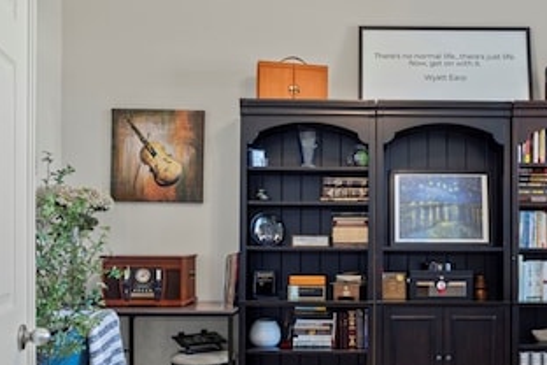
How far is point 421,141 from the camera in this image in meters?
4.62

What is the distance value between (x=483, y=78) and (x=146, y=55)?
2.25 meters

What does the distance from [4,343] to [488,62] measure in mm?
3679

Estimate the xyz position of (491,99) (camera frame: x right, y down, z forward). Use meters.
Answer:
(1.42, -0.55, 4.48)

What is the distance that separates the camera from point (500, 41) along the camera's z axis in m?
4.56

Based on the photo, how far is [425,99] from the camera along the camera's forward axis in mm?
4506

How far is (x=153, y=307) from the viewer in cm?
433

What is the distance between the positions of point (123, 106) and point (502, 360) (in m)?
2.98

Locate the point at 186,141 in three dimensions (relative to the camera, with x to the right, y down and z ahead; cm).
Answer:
(-56, -27, 484)

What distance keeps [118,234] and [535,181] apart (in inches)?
109

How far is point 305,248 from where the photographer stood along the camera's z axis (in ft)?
14.4

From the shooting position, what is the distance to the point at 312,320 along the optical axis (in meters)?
4.44

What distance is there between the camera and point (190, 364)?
4217 millimetres

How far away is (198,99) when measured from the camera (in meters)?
4.87

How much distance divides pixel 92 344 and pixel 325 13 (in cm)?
260

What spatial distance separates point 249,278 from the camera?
451 centimetres

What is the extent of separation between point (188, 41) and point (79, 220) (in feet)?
7.98

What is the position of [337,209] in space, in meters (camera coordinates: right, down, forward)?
(0.43, 0.18, 4.63)
